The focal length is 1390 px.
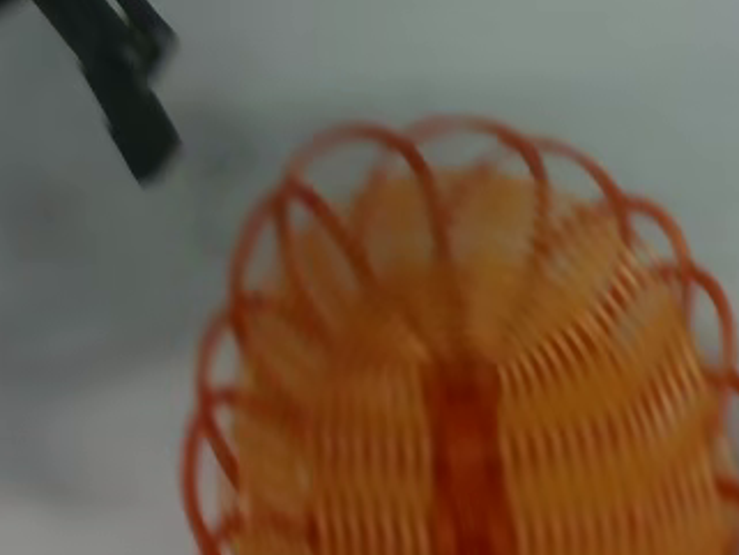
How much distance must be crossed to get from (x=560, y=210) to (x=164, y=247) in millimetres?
114

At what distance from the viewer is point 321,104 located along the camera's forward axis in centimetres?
43.3

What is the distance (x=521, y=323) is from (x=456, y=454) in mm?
41

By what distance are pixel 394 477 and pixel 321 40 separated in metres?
0.172

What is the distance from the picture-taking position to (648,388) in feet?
1.092

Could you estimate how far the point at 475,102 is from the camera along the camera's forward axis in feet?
1.419

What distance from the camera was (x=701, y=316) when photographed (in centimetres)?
37.8

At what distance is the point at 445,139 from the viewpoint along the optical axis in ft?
1.347

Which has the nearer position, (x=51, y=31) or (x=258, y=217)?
(x=258, y=217)

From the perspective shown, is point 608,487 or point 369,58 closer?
point 608,487

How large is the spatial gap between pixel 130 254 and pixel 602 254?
13.4cm

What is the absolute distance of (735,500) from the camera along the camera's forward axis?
30.0cm

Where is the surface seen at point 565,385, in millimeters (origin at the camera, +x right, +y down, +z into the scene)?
(49, 27, 347)

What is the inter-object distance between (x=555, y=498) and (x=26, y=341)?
0.148 m

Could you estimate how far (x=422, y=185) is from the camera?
0.367 meters

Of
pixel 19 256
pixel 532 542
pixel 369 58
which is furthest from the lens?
pixel 369 58

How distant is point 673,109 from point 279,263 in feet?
0.496

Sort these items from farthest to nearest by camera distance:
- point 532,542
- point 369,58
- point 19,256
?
point 369,58 → point 19,256 → point 532,542

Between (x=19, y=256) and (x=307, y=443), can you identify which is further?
(x=19, y=256)

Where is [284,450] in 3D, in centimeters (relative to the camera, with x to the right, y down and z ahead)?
(-2.0, 4.0, 32.8)

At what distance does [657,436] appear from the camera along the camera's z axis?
1.067 feet

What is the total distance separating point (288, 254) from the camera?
13.73 inches

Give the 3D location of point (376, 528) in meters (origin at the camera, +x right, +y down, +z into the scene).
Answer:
(0.002, 0.058, 0.326)
